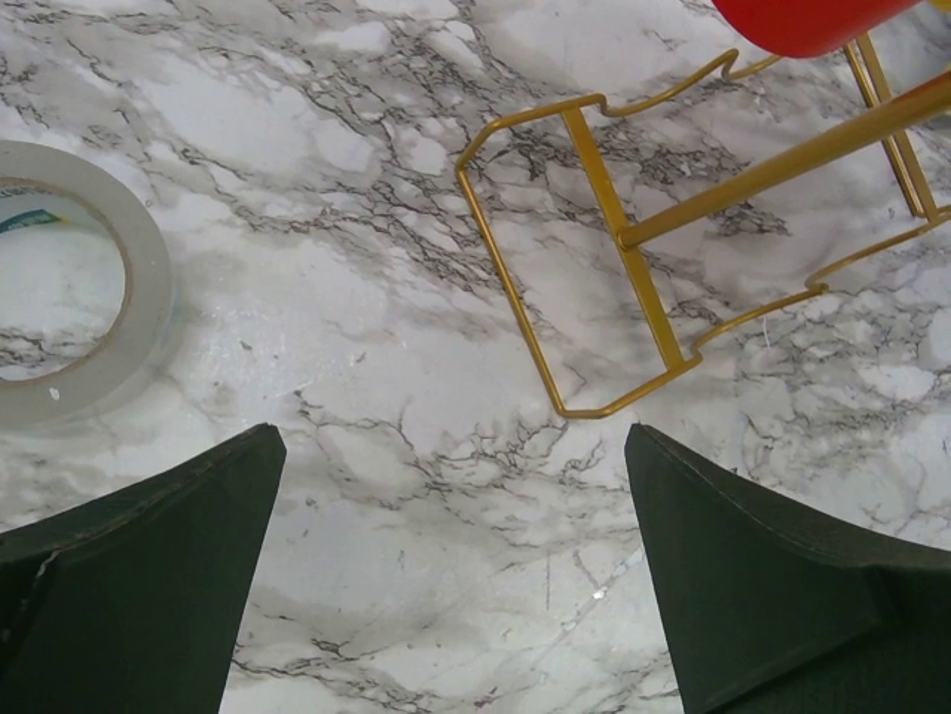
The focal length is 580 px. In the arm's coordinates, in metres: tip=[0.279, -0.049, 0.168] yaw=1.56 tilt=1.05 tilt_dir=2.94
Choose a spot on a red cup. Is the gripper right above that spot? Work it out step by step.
Red cup: pixel (791, 29)
Going straight down, the gripper lands at: (369, 443)
Error right in the picture ≈ 0.089 m
Error up in the picture ≈ 0.115 m
Picture right, in the arm's axes = (cos(yaw), sin(yaw)) = (cos(1.56), sin(1.56)) = (0.011, 1.000)
Picture up, in the arm's axes = (-sin(yaw), cos(yaw)) = (-1.000, 0.011)
Move = error right × picture right + error up × picture up = 0.089 × (0.011, 1.000) + 0.115 × (-1.000, 0.011) = (-0.114, 0.090) m
New position = tip + move = (0.279, -0.049) + (-0.114, 0.090) = (0.165, 0.041) m
Length of the move = √((-0.114)² + 0.090²) = 0.145 m
Lined up (within 0.02 m)? 0.145 ≥ 0.02, so no
